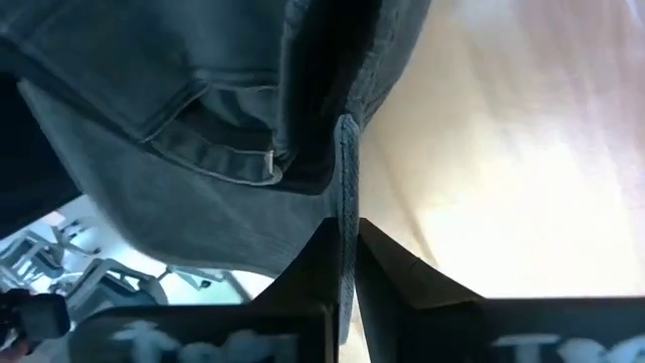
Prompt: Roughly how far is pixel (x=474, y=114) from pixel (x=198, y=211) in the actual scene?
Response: Around 15.4 cm.

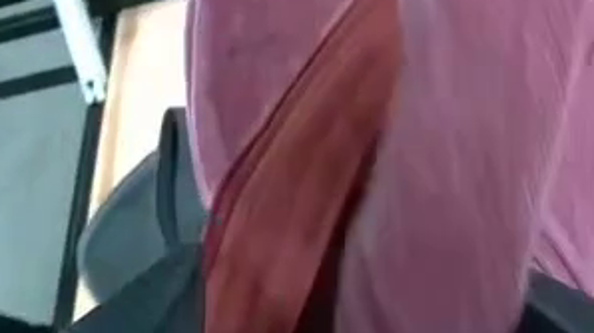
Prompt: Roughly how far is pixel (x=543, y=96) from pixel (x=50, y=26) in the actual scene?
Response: Around 71.7 cm.

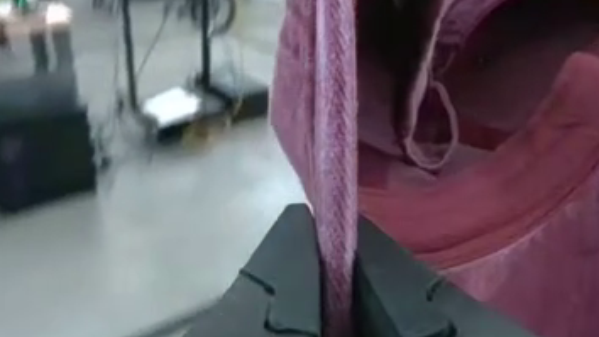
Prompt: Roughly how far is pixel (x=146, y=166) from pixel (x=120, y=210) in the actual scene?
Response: Around 49.9 cm.

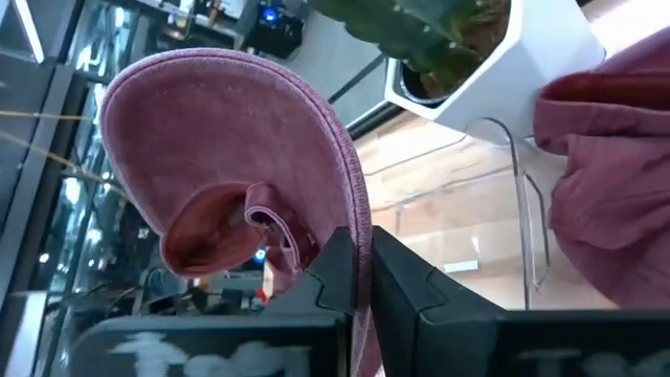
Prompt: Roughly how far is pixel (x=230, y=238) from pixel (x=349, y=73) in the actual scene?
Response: Around 258.5 cm.

